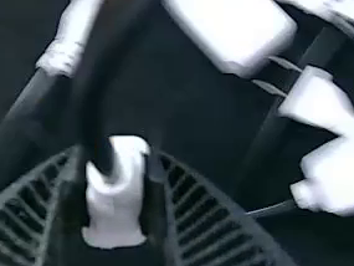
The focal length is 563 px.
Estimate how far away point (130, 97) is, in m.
0.252
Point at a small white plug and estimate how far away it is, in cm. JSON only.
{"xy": [115, 200], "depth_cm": 12.0}
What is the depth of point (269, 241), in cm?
9.9
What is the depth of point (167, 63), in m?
0.254
